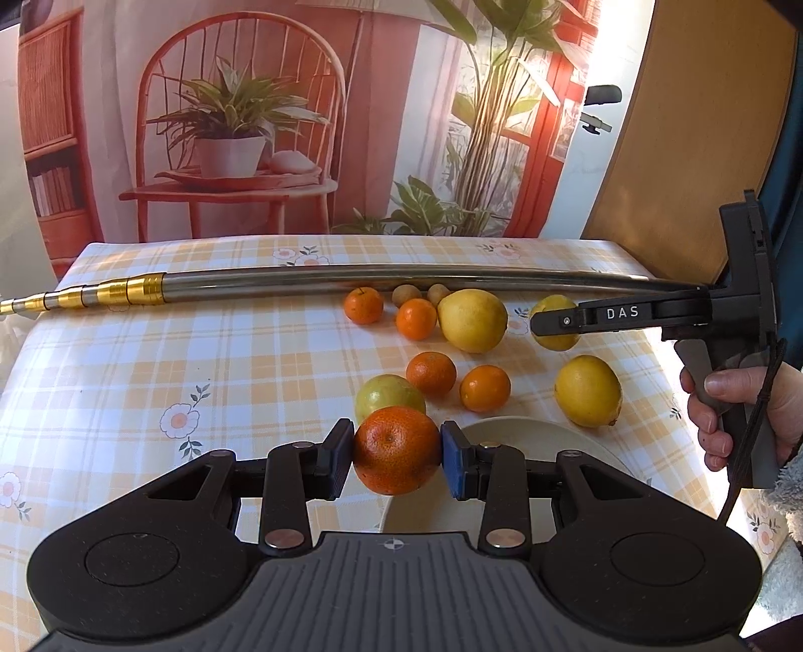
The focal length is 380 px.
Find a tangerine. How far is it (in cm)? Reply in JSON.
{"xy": [364, 306], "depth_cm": 32.4}
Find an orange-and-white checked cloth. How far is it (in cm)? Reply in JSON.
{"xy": [113, 397], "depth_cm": 23.0}
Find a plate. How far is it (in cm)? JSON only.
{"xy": [430, 508], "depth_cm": 21.0}
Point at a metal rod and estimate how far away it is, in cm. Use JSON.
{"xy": [157, 288], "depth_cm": 30.0}
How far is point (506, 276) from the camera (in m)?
0.397
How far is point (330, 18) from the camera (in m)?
0.458
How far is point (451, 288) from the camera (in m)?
0.387
